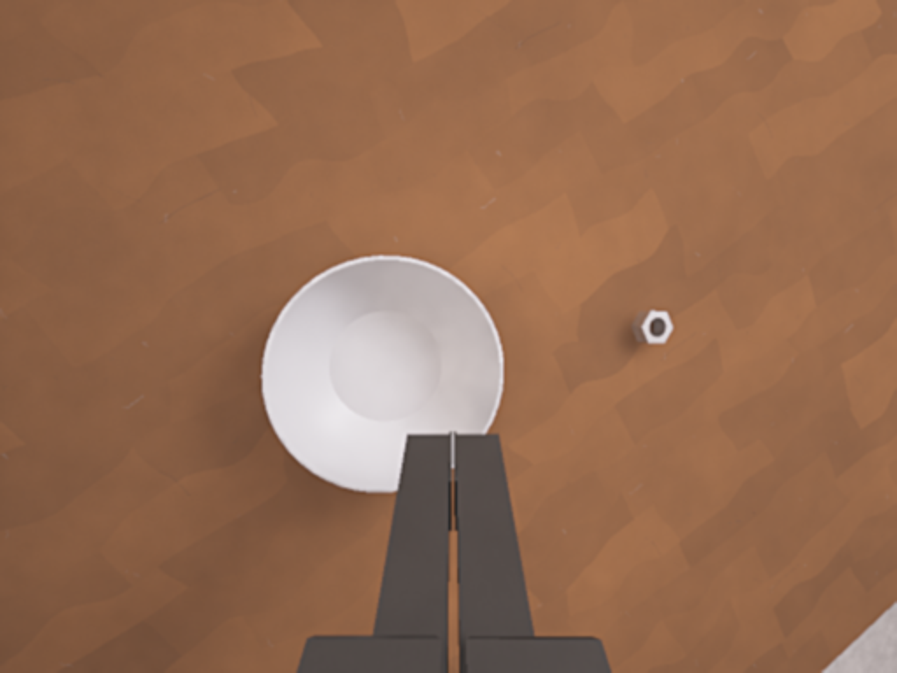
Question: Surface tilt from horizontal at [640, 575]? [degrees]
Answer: roughly 0°

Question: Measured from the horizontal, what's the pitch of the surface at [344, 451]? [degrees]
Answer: roughly 48°

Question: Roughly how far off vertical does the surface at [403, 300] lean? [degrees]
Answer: roughly 55°

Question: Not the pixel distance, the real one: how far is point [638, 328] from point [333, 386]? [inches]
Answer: roughly 6.1 inches

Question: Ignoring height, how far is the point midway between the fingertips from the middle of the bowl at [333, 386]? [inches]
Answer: roughly 1.1 inches

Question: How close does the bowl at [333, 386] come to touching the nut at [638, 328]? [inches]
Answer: roughly 3.3 inches

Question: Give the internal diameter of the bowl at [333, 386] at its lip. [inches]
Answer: roughly 3.5 inches

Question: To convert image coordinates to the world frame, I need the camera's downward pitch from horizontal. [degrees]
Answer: roughly 77°

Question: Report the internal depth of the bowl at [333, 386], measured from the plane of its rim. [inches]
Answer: roughly 1.0 inches

